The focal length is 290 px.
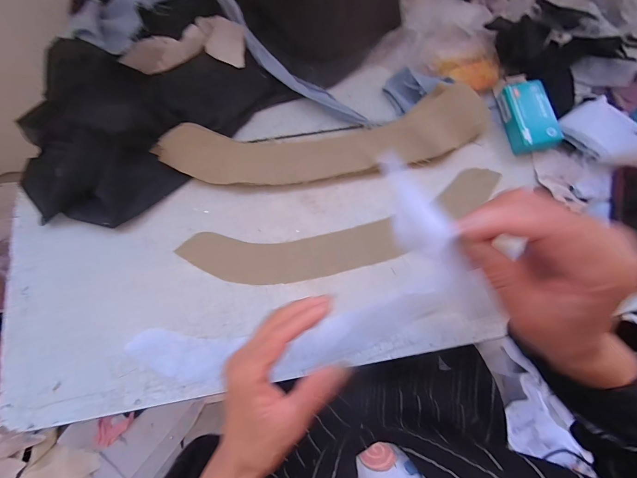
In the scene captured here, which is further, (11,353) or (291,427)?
(11,353)

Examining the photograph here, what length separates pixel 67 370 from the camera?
36.5cm

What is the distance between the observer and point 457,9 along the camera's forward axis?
0.454 m

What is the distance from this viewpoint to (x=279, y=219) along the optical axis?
0.417 m

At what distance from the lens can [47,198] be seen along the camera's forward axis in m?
0.405

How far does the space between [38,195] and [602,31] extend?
0.817 metres

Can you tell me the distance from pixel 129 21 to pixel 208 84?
0.122 metres

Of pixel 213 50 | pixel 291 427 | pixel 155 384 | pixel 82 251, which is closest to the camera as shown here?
pixel 291 427

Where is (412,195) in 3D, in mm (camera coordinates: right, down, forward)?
(139, -65, 437)

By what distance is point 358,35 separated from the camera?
464 millimetres

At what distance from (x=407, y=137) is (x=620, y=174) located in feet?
0.997

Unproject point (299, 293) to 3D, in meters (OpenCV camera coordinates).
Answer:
(-0.025, 0.072, 0.390)

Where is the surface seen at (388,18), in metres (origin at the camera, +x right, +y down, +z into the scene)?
(0.104, -0.331, 0.442)

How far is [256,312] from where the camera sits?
384mm

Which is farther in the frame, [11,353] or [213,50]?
[213,50]

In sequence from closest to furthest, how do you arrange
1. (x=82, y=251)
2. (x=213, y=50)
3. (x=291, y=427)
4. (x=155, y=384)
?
(x=291, y=427)
(x=155, y=384)
(x=82, y=251)
(x=213, y=50)

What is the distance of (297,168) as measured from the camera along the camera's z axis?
1.399ft

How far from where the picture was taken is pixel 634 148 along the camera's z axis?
16.77 inches

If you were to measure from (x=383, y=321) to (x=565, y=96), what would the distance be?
0.481 metres

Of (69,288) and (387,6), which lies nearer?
(69,288)

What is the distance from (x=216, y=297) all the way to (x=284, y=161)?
21.2 centimetres

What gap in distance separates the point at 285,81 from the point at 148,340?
41.5 centimetres

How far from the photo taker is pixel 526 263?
14.1cm
